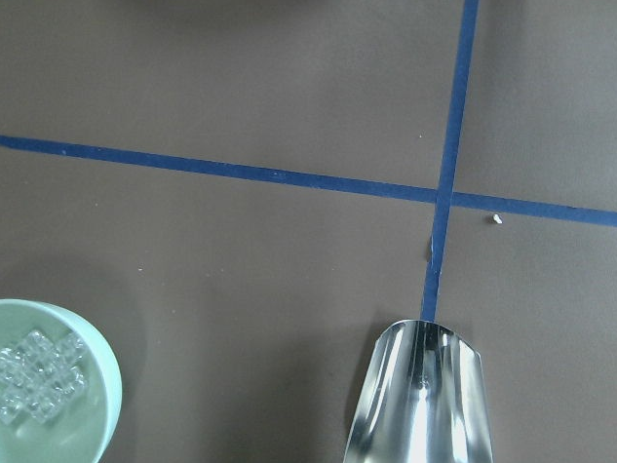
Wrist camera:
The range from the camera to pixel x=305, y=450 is 329 mm.
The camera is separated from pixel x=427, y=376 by 308 mm.
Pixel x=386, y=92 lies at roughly 326 mm from the camera.
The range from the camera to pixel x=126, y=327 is 342 mm.
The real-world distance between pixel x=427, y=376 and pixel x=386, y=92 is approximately 203 mm.
